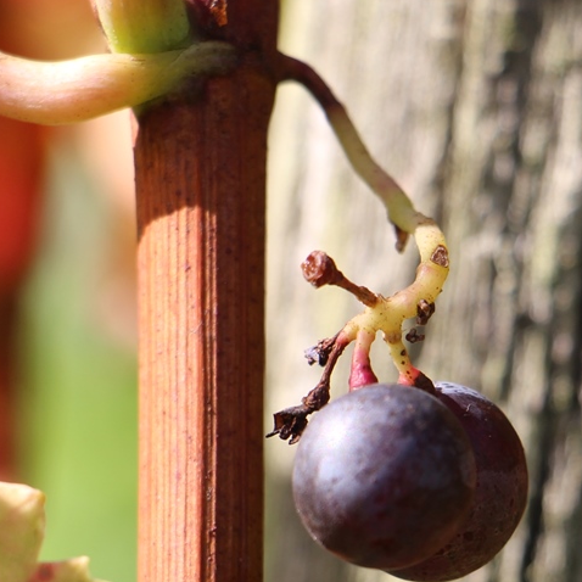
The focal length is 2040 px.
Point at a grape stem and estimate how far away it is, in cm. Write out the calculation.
Position in the image: (373, 302)
Edges: (309, 66), (373, 381)
Size in pixels = sqrt((373 - 309)**2 + (381 - 66)**2) = 321 px
True size ~ 2.2 cm
Depth = focal length * true size / size in pixels = 2040 * 2.2 / 321 = 14.0 cm
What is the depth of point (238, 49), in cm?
14.8
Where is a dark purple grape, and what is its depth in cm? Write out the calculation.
Position in the image: (488, 494)
Edges: (462, 576), (493, 404)
Size in pixels = sqrt((493 - 462)**2 + (576 - 404)**2) = 175 px
True size ~ 1.3 cm
Depth = focal length * true size / size in pixels = 2040 * 1.3 / 175 = 15.2 cm
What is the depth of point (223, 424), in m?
0.144
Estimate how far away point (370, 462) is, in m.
0.137
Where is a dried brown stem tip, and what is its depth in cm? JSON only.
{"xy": [333, 276], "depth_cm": 13.8}
